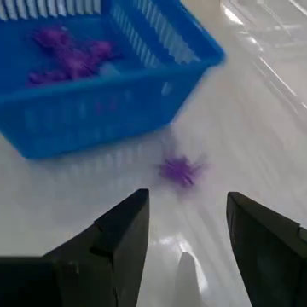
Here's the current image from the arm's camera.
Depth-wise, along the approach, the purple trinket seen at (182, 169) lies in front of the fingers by 5.6 centimetres.
